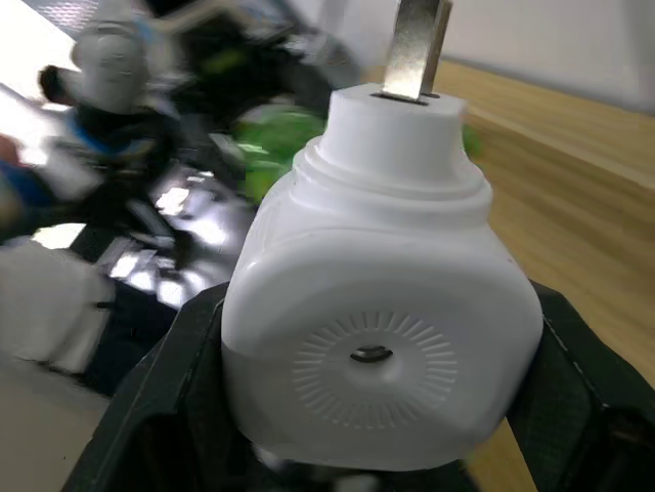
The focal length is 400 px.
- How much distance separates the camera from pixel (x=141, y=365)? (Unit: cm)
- ~6.3 centimeters
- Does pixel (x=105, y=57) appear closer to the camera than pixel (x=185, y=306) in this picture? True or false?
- false
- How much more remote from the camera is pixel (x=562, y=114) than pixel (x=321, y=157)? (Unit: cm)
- ~31.7 centimeters
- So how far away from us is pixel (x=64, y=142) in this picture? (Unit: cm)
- ~31.9 centimeters
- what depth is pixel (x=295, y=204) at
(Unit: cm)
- ~7.2 centimeters
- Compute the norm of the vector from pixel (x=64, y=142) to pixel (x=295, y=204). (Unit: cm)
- ~32.9 centimeters
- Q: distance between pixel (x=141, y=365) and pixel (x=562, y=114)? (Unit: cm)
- ~44.1 centimeters
